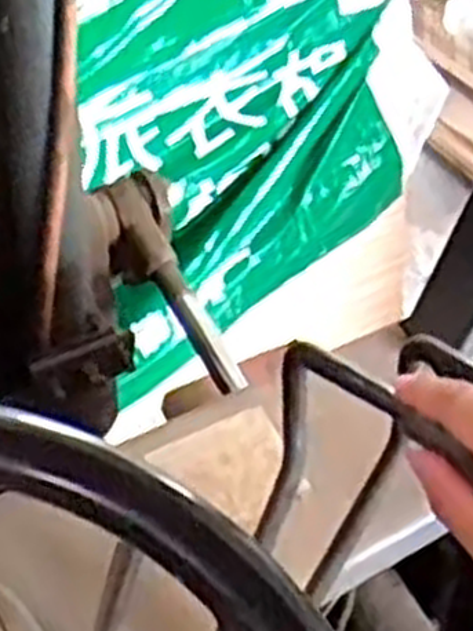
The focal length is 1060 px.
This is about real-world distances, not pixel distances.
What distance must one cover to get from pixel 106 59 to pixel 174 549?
54.76 inches

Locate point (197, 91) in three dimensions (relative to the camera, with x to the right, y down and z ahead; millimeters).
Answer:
(-68, -386, 1796)

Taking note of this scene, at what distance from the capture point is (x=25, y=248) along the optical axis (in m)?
1.090

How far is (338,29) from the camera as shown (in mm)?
1896

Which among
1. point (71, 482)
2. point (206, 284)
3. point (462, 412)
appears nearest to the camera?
point (71, 482)

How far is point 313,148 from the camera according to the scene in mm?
2056

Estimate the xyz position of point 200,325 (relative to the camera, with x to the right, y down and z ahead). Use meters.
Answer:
(-0.041, 0.010, 1.230)

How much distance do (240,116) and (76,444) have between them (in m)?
1.569

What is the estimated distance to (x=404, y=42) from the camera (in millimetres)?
2491

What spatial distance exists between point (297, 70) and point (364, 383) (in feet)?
4.815

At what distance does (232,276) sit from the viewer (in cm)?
208.1

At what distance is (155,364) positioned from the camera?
1998 millimetres

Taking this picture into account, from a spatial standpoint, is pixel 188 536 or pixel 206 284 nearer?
pixel 188 536

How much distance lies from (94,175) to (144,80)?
18.0 cm

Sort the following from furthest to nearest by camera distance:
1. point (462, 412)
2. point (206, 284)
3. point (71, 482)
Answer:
point (206, 284) → point (462, 412) → point (71, 482)

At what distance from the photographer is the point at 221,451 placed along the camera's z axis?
0.844 meters

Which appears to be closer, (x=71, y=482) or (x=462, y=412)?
(x=71, y=482)

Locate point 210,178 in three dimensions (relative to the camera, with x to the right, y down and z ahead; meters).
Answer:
(-0.047, -0.245, 1.885)

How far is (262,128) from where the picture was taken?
1.908 meters

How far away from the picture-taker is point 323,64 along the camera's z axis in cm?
191.8

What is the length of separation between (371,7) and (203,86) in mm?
367

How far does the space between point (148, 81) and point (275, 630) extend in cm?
145.6
